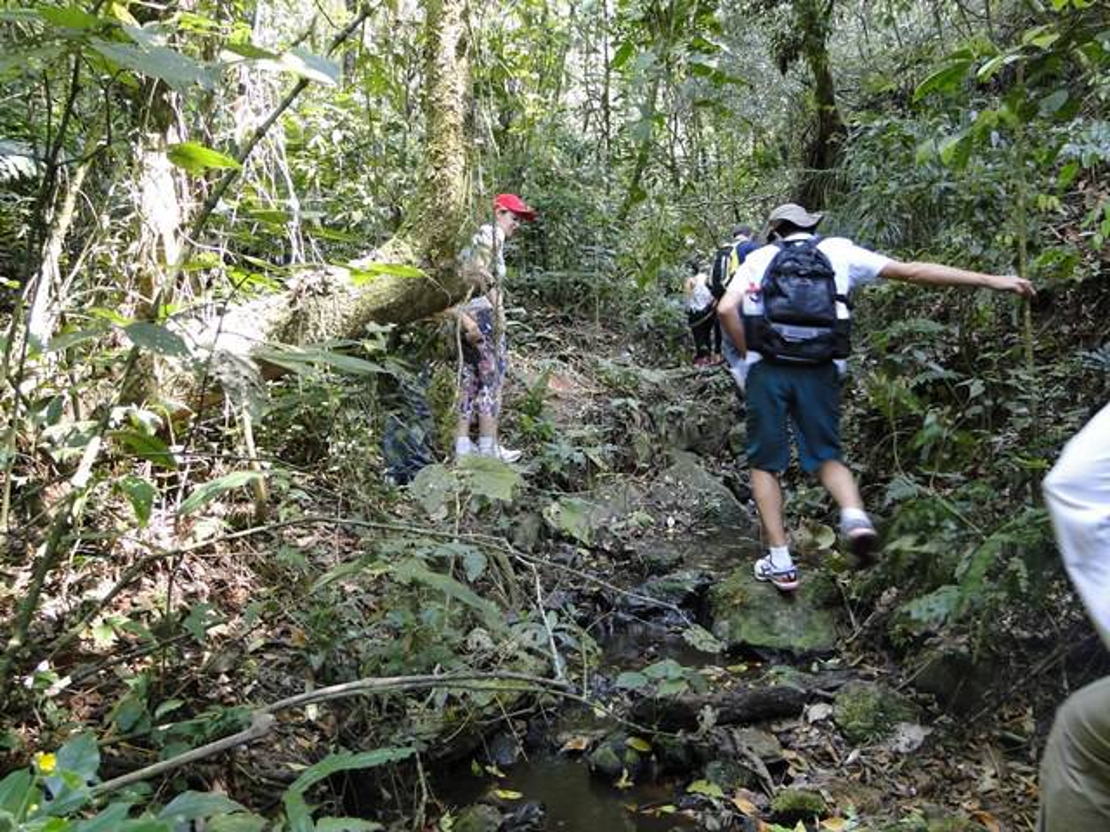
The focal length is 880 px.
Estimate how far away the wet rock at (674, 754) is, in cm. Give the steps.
Opposite edges: (655, 756), (700, 756)
Physical size ~ 18.4 cm
Size in pixels = 700 - 655 = 45 px
Distance from the camera = focal length * physical size / size in pixels = 880 * 18.4 / 45 = 359.8 cm
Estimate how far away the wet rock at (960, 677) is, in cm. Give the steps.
Opposite edges: (919, 667), (984, 701)
Physical size ~ 30.3 cm
Size in pixels = sqrt((984 - 919)**2 + (701 - 667)**2) = 73 px
Distance from the camera = focal length * physical size / size in pixels = 880 * 30.3 / 73 = 365.3 cm
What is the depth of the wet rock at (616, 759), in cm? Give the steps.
Opposite edges: (587, 759), (653, 759)
Physical size ~ 26.9 cm
Size in pixels = 653 - 587 = 66 px
Distance from the camera = focal length * physical size / size in pixels = 880 * 26.9 / 66 = 358.7 cm
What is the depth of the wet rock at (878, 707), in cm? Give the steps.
Opposite edges: (832, 712), (915, 712)
Physical size ~ 34.3 cm
Size in pixels = 915 - 832 = 83 px
Distance from the camera = focal length * physical size / size in pixels = 880 * 34.3 / 83 = 363.7 cm
